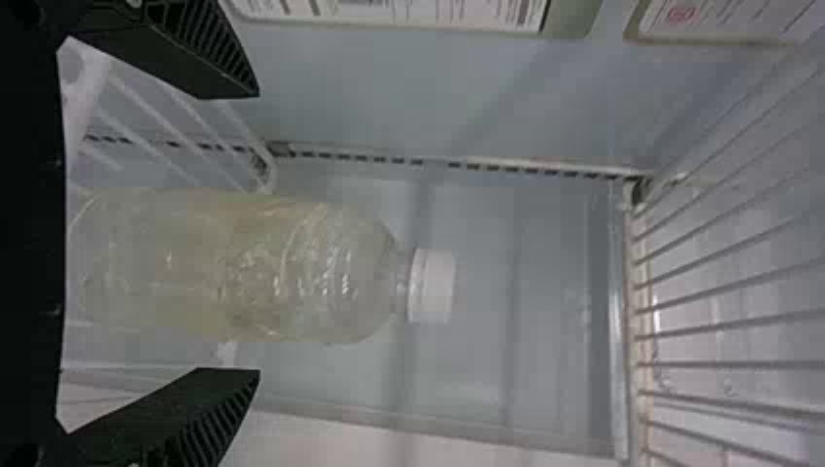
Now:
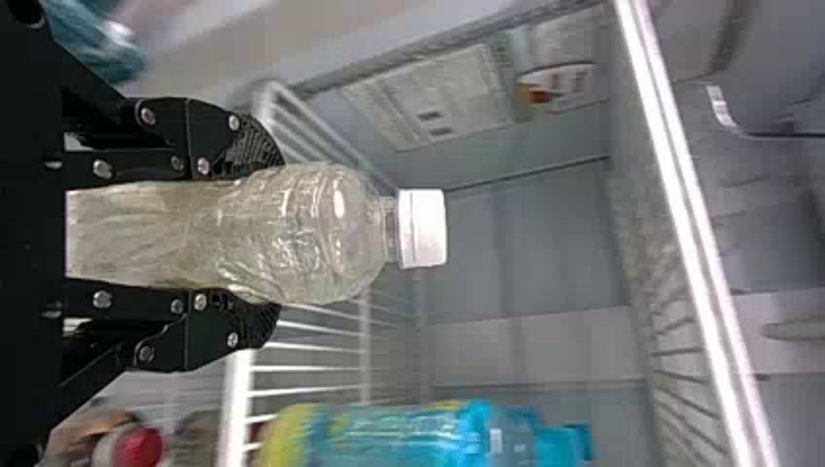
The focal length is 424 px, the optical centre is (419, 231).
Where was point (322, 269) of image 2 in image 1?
moved
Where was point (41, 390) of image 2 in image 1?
on the gripper
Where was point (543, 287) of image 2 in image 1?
[468, 380]
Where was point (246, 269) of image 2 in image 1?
moved
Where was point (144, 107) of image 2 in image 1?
moved
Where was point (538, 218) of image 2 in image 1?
[486, 251]
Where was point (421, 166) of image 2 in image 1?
[293, 81]
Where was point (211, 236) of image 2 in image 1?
moved
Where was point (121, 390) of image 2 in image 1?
out of view
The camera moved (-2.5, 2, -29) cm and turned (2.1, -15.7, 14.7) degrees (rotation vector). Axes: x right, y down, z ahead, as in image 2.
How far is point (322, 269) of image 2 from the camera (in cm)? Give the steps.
In image 1: it moved, so can't triangulate
Depth by eye: about 14.6 cm
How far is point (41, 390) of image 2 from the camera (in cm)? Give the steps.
In image 1: it moves with the camera, so can't triangulate
Depth by eye: about 8.4 cm
